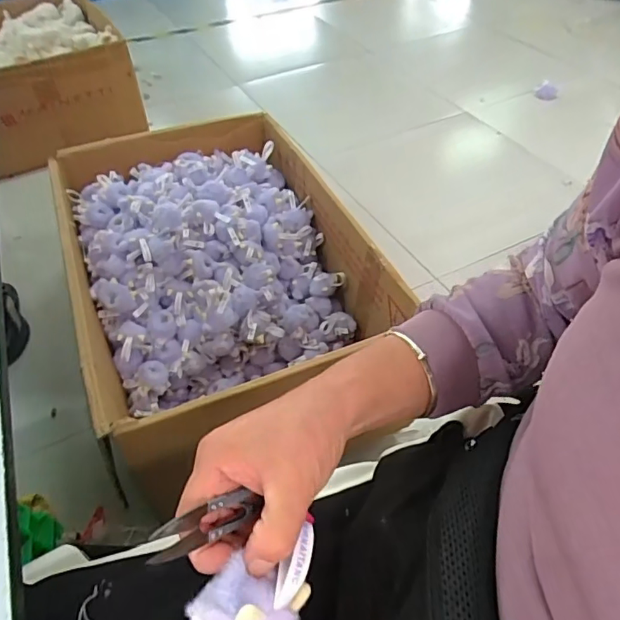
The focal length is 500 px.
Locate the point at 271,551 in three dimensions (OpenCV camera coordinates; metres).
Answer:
(-0.020, 0.127, 0.266)

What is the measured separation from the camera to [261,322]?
925 mm

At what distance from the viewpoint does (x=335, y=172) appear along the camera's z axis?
1.52 metres

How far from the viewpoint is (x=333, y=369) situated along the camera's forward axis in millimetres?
336

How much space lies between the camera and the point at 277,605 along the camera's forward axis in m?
0.26

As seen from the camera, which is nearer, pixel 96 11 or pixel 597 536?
pixel 597 536

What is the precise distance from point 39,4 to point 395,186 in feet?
3.92

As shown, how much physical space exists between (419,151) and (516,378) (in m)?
1.34

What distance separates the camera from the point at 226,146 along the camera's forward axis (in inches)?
45.44

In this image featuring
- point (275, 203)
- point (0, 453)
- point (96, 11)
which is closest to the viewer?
point (0, 453)

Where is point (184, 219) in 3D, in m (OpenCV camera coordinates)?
(-0.235, -0.169, 0.943)

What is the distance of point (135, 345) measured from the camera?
885 millimetres

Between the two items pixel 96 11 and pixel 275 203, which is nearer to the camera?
pixel 275 203

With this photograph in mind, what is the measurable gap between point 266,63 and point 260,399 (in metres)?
2.01

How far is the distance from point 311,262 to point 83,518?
59.8cm

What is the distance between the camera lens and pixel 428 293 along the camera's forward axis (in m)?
1.14

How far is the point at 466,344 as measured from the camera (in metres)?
0.36

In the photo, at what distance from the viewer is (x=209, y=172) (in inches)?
43.60

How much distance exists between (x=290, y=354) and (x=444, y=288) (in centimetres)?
42.5

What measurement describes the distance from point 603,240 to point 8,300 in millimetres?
1180

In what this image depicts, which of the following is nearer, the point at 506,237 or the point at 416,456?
the point at 416,456

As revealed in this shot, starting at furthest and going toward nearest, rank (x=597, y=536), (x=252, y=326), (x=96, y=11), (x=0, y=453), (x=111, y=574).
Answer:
(x=96, y=11) → (x=252, y=326) → (x=111, y=574) → (x=0, y=453) → (x=597, y=536)

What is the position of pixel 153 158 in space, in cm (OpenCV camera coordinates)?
(-33.6, -32.5, 108.4)
